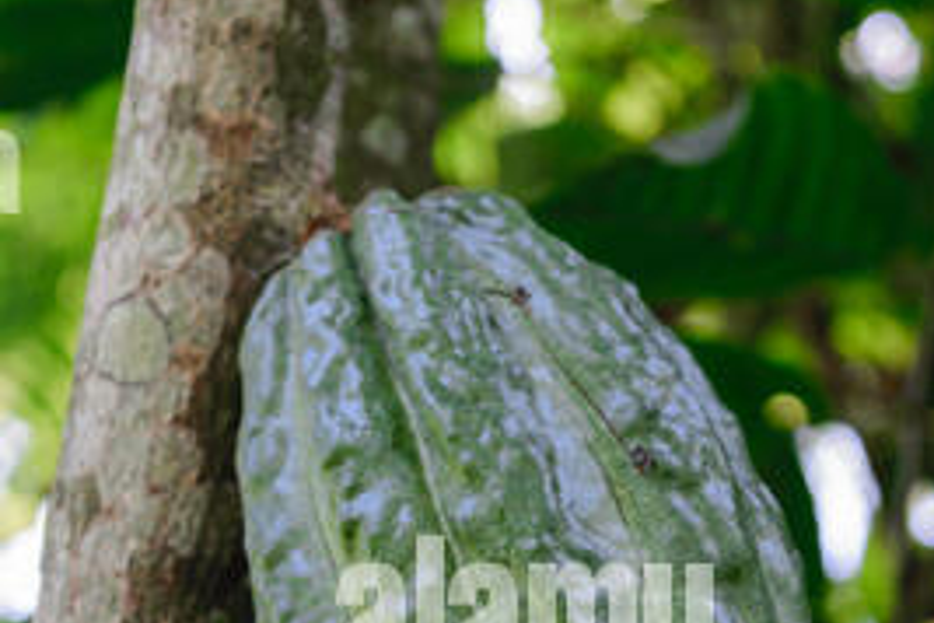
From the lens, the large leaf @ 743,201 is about 87.5 centimetres away.
